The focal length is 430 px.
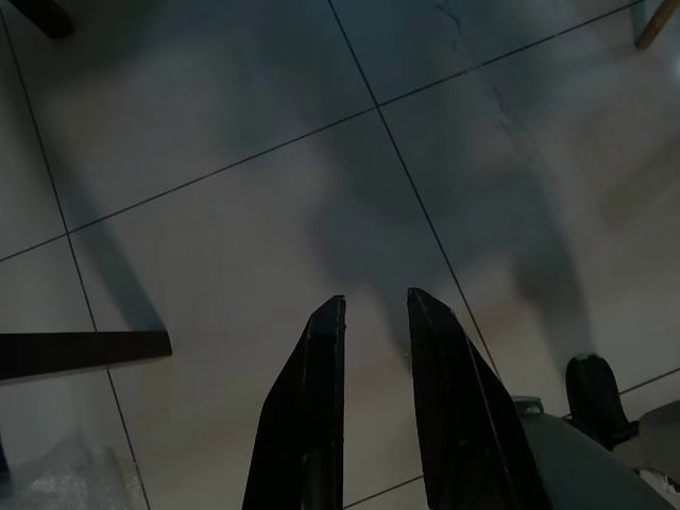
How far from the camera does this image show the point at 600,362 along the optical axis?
641 mm

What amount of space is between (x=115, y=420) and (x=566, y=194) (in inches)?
32.41

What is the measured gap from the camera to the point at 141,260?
2.410 feet

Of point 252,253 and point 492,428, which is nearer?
point 492,428

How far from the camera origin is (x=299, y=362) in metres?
0.081

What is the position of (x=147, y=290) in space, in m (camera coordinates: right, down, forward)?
(-0.329, 0.066, 0.724)

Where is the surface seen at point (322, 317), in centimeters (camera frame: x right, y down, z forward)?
(-0.4, 1.4, 9.3)

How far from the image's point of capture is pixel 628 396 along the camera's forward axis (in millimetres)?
641

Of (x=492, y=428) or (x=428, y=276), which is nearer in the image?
(x=492, y=428)

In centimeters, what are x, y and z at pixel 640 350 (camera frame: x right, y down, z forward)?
(45.8, 15.1, 65.1)

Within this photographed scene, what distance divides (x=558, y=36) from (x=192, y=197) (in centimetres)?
70.1

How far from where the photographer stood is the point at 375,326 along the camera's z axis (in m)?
0.686

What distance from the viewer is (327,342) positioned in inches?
3.23

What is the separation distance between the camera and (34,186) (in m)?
0.786

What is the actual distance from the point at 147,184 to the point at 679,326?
0.908 metres

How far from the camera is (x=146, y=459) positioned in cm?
68.0

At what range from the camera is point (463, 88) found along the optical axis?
74.4 cm

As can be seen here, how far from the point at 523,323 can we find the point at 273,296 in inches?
15.73

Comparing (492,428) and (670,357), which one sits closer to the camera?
(492,428)

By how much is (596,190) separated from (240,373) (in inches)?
25.64

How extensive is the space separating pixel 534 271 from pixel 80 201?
794mm
